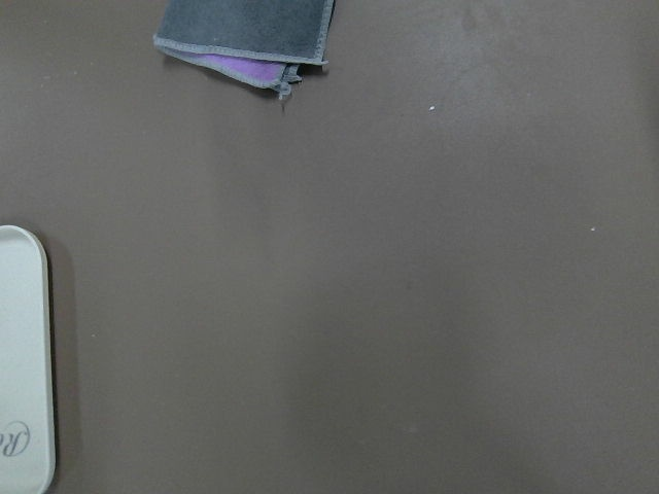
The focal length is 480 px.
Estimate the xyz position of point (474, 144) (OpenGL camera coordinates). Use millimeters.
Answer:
(95, 67, -317)

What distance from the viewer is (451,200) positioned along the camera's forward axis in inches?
12.52

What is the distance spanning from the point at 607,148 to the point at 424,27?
14.4 centimetres

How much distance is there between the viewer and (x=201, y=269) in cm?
35.6

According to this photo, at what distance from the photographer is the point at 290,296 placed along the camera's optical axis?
33.9cm

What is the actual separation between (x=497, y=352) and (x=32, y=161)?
15.45 inches

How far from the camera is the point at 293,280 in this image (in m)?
0.339

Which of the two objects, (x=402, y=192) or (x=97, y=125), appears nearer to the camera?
(x=402, y=192)

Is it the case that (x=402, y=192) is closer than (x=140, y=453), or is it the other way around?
(x=402, y=192)

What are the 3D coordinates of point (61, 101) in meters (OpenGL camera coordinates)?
(-0.223, 0.119, -0.393)

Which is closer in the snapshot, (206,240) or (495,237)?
(495,237)

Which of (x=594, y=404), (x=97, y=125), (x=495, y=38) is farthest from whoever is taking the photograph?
(x=97, y=125)

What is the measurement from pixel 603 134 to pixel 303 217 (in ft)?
0.664

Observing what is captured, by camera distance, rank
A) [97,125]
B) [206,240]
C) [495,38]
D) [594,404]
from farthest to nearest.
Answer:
[97,125], [206,240], [495,38], [594,404]

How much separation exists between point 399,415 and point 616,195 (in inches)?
7.76

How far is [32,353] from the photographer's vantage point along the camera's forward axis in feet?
1.255

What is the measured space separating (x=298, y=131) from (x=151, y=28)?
0.499 ft

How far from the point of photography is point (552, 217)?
30.3cm

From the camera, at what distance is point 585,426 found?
0.958 ft

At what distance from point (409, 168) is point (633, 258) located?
0.150 metres

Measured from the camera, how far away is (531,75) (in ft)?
1.022

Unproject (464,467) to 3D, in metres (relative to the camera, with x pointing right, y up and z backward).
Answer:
(0.086, -0.143, -0.306)

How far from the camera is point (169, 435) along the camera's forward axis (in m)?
0.354
